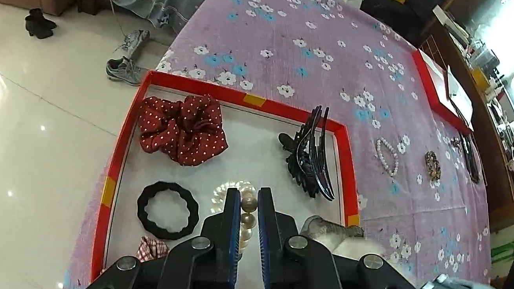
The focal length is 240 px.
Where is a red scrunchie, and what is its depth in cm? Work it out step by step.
Pixel: (186, 129)
Endpoints: (140, 132), (222, 129)
Span in pixels = sqrt((222 - 140)^2 + (132 - 129)^2) = 82 px
Physical span ≈ 7.8 cm
Distance from the camera = focal length * physical span / span in pixels = 240 * 7.8 / 82 = 22.8 cm
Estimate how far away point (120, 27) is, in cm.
126.3
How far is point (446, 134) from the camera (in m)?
0.490
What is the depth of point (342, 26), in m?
0.529
